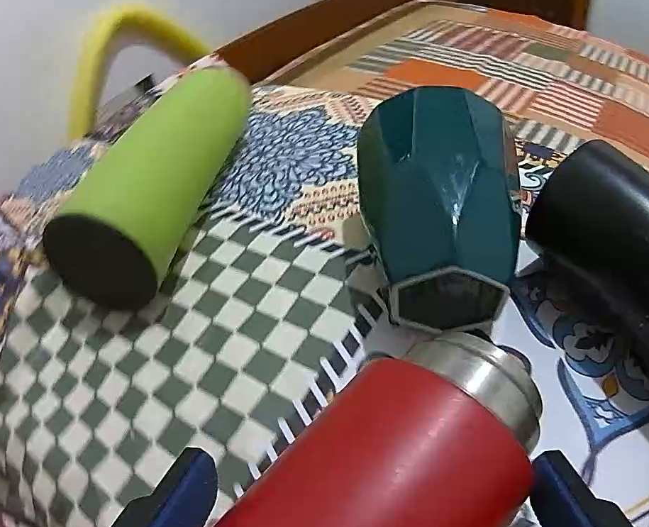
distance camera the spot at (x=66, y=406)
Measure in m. 0.176 m
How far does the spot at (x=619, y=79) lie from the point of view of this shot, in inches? 29.4 in
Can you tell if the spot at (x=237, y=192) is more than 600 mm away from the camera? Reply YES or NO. NO
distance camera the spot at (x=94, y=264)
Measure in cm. 18.7 cm
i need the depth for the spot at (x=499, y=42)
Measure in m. 0.880 m
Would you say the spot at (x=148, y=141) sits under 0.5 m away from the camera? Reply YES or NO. YES
